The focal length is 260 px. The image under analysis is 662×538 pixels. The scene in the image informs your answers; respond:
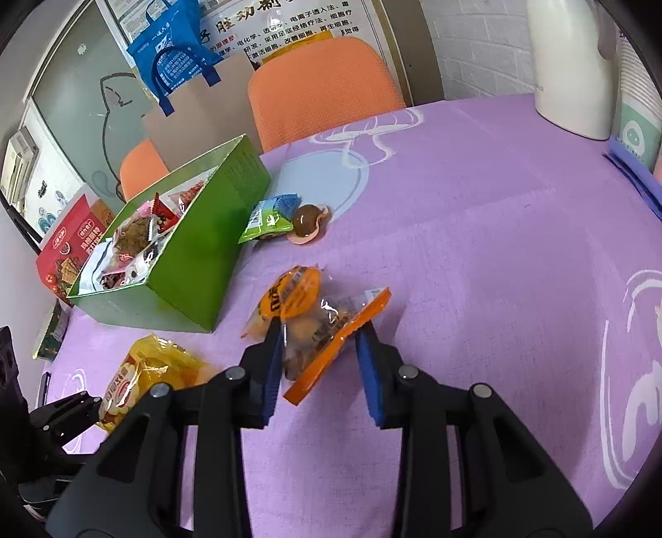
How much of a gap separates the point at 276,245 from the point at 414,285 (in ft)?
0.400

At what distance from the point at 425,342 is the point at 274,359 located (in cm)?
7.8

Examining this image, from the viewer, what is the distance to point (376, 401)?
0.234 feet

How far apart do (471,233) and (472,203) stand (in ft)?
0.104

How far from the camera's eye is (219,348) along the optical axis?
0.166 meters

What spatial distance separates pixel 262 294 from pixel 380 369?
0.123 metres

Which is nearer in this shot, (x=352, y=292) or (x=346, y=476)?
(x=346, y=476)

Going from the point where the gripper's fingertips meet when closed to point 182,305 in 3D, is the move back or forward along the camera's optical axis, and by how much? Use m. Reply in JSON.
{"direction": "forward", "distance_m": 0.026}

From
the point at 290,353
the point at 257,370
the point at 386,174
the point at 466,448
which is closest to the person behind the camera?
the point at 466,448

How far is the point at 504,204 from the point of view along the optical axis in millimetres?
151

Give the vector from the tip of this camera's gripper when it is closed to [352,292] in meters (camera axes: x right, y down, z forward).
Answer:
(0.020, -0.017, 0.028)

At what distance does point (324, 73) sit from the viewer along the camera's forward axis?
1.602 feet

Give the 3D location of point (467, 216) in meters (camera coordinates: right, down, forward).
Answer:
(0.106, -0.031, 0.158)

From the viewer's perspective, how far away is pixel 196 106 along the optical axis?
60.2 centimetres

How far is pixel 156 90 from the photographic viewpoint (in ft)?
1.793

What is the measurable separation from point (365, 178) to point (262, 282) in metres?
0.137

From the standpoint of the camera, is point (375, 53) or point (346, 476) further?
point (375, 53)

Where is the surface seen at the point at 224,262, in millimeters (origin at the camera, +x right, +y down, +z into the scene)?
(-80, 2, 206)

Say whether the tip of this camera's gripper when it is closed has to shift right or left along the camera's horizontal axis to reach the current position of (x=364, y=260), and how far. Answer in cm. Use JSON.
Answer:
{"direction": "right", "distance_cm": 2.9}

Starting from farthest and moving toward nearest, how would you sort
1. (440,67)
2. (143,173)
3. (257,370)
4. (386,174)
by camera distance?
(143,173) > (440,67) > (386,174) > (257,370)

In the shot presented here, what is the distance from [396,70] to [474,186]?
85.9 cm

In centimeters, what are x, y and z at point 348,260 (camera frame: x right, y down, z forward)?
(2.0, 0.0, 17.4)

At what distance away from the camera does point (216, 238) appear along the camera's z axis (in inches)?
7.81

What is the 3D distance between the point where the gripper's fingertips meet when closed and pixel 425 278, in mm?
69

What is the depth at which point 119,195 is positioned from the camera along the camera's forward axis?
1.158 metres

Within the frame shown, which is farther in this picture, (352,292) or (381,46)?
(381,46)

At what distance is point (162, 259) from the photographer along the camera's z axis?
0.473 feet
